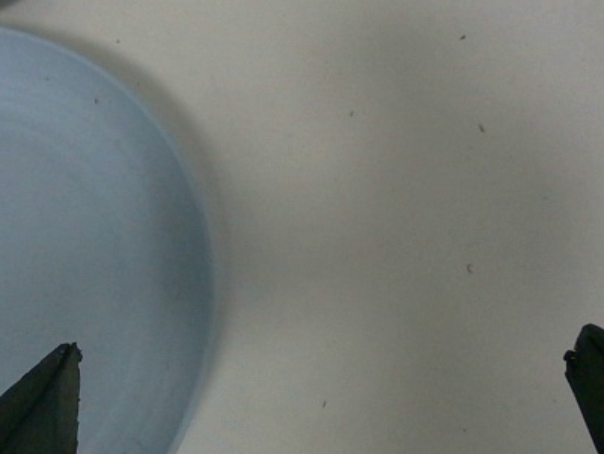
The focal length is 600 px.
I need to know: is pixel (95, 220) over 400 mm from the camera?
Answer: no
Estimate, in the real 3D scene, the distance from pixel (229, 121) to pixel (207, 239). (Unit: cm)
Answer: 6.4
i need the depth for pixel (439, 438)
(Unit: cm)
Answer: 22.8
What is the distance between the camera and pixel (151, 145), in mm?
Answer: 228
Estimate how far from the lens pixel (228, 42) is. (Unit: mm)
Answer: 268
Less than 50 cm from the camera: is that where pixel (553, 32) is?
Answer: yes
